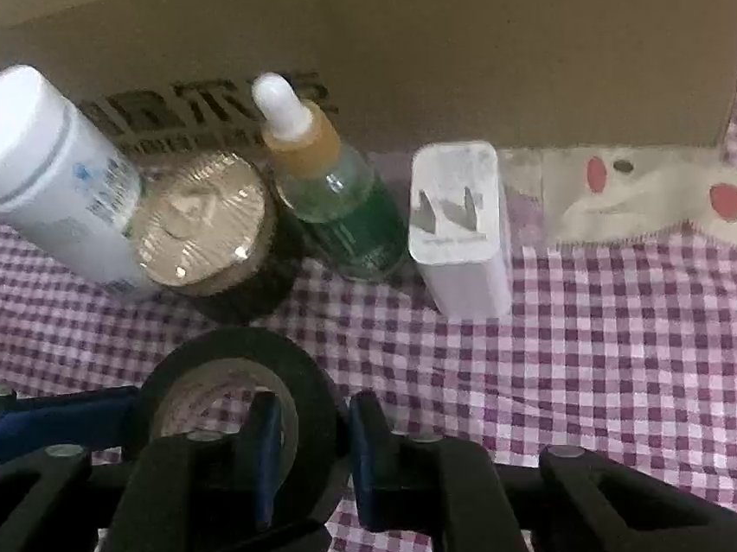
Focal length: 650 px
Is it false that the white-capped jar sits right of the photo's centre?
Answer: Yes
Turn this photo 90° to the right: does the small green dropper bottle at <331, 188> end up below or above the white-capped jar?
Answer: Below
